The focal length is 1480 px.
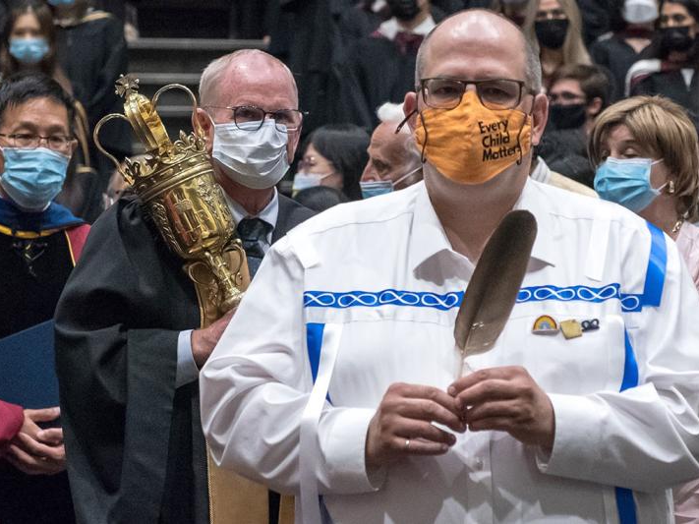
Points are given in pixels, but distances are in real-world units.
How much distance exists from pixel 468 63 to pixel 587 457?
91 cm

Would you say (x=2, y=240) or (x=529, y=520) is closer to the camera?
(x=529, y=520)

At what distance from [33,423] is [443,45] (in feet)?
7.82

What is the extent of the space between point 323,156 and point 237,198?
2992mm

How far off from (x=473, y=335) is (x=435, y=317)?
6.7 inches

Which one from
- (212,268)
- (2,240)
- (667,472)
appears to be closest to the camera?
(667,472)

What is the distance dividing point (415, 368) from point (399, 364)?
3 centimetres

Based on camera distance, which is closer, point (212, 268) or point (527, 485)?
point (527, 485)

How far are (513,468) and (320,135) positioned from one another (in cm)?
497

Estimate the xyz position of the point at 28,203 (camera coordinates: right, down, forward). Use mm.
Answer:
(-1194, -219, 5522)

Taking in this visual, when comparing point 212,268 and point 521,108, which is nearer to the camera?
point 521,108

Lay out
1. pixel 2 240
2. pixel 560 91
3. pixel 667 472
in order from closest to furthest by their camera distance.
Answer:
pixel 667 472
pixel 2 240
pixel 560 91

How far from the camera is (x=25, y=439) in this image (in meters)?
4.95

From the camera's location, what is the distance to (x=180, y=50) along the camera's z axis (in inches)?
472

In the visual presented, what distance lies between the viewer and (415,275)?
125 inches

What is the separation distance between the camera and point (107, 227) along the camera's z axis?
450 centimetres

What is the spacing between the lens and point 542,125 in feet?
11.4

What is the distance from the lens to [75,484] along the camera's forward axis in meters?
4.40

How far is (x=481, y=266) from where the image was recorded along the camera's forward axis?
293 centimetres

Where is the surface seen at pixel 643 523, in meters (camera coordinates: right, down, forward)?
(0.61, 0.54, 3.06)

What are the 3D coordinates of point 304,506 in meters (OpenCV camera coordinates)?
(-0.09, 0.51, 3.07)

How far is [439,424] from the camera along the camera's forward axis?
2876mm

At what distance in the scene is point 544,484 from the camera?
9.86 ft
